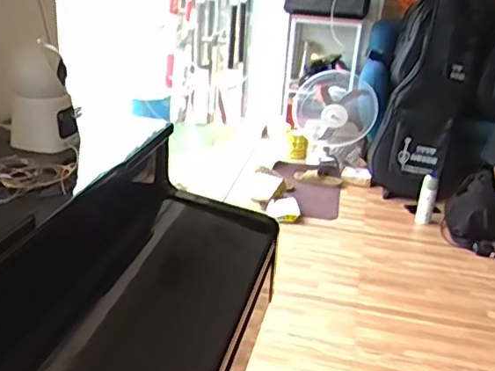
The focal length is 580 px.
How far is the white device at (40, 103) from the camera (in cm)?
73.5
